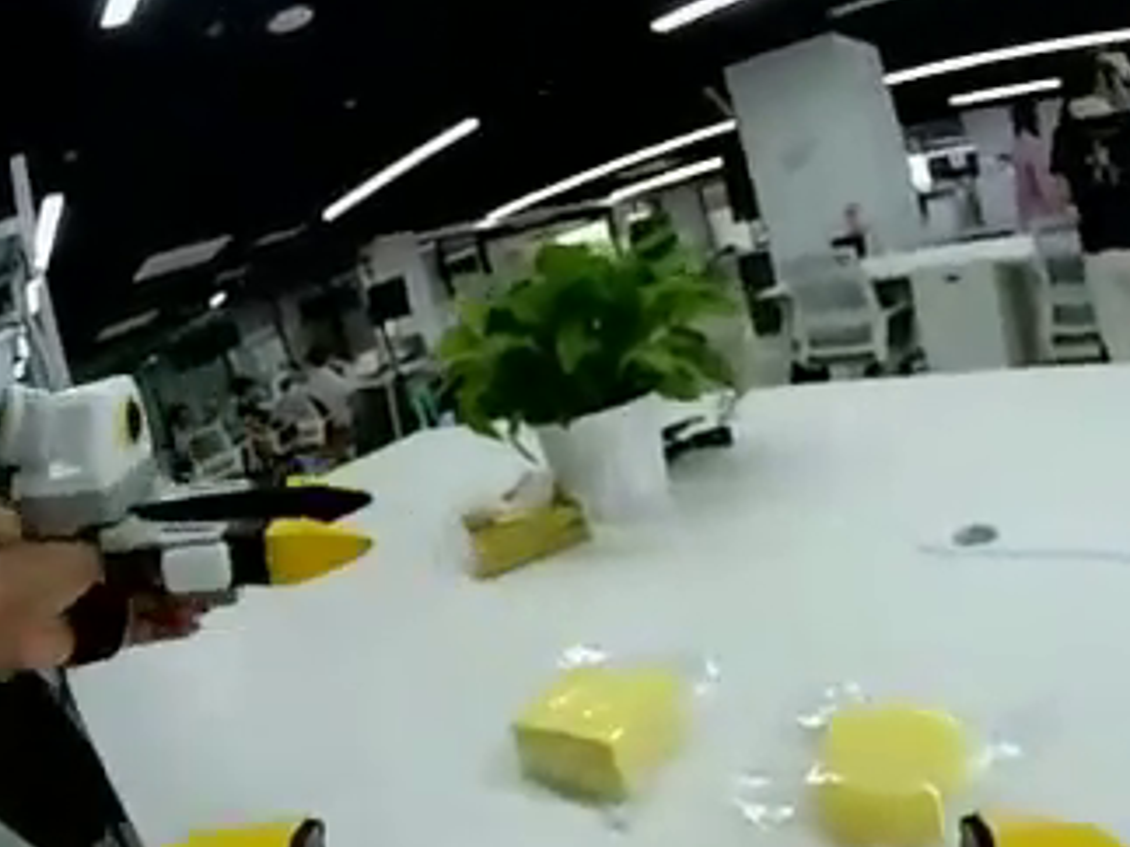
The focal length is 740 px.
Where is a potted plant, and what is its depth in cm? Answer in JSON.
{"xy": [585, 341], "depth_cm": 77.7}
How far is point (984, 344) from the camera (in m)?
2.94
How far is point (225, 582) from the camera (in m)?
0.30
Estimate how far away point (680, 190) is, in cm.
547.5
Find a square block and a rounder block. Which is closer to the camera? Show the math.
Square block: at (599, 722), depth ≈ 41.4 cm
Rounder block: at (893, 768), depth ≈ 31.6 cm
Compare the depths: 31.6 < 41.4
Closer: rounder block
